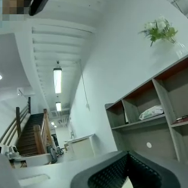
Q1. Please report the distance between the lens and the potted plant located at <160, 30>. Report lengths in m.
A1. The camera is 0.332 metres from the potted plant located at <160, 30>.

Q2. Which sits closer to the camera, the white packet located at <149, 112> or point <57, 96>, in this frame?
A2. The white packet located at <149, 112>, by the look of it.

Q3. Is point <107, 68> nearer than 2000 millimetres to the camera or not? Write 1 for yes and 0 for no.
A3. 1

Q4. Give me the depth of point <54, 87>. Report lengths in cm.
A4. The camera is 279.9 centimetres from point <54, 87>.

